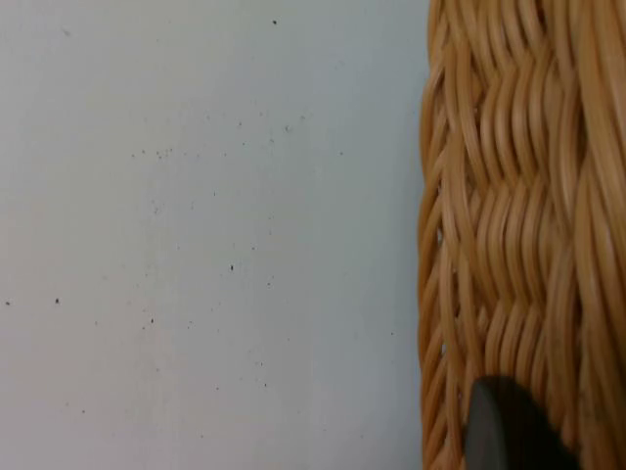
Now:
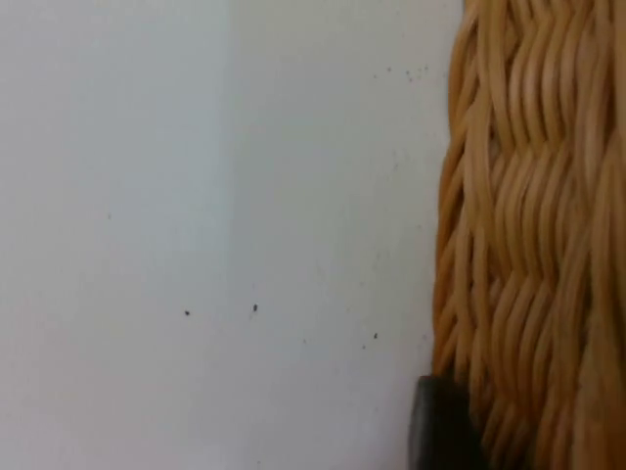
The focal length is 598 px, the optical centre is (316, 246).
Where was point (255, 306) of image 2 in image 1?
[58, 302]
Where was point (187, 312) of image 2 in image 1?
[7, 305]
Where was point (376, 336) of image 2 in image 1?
[150, 321]
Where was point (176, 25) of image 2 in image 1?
out of view
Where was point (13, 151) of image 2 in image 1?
out of view
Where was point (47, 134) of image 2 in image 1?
out of view
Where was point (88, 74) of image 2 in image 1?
out of view
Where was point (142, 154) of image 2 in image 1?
out of view
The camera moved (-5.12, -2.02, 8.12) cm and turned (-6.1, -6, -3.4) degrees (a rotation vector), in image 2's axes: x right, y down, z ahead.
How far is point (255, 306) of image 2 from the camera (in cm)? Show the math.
In image 1: (58, 302)
Lens distortion: small
With the camera's turn undone = (58, 302) rotated by (6.1, 6, 3.4) degrees = (129, 224)
Parallax in x = 129 - 255 = -126 px
Pixels from centre = 129 - 316 = -187 px
Depth = (focal length * move right - pixels from centre * move ahead) / parallax = (598 * (-5.12) - (-187) * 8.12) / (-126) = (-3061.76 - (-1518.44)) / (-126) = -1543.32 / (-126) = 12.2 cm
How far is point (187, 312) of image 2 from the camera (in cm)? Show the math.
In image 1: (7, 305)
Lens distortion: small
With the camera's turn undone = (7, 305) rotated by (6.1, 6, 3.4) degrees = (82, 224)
Parallax in x = 82 - 187 = -105 px
Pixels from centre = 82 - 316 = -234 px
Depth = (focal length * move right - pixels from centre * move ahead) / parallax = (598 * (-5.12) - (-234) * 8.12) / (-105) = (-3061.76 - (-1900.08)) / (-105) = -1161.68 / (-105) = 11.1 cm
